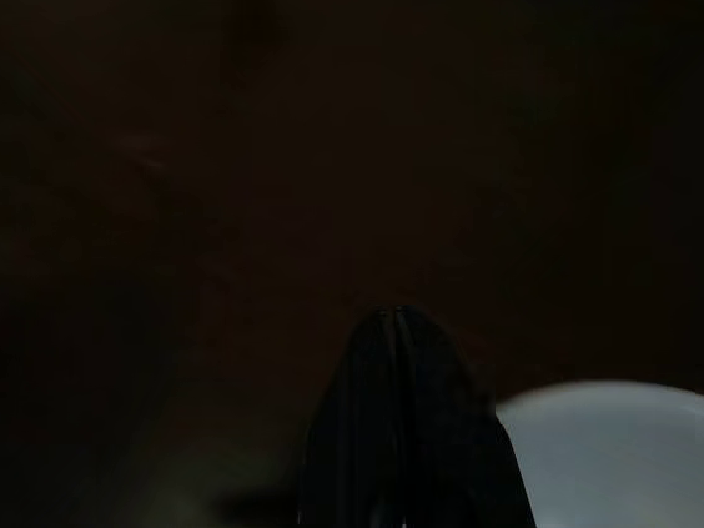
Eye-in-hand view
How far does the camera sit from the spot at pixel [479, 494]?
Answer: around 6.3 centimeters
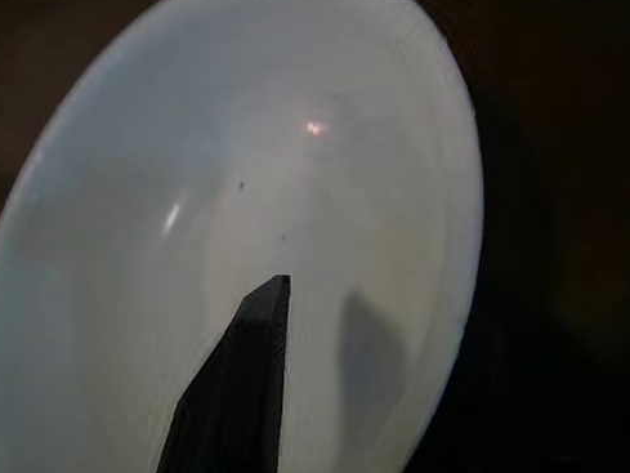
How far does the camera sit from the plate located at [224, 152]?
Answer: around 16.5 centimeters
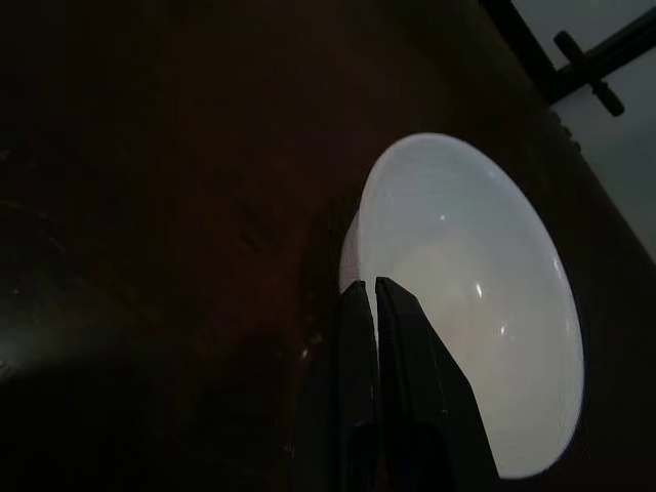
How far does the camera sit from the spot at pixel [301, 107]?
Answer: around 22.9 centimeters
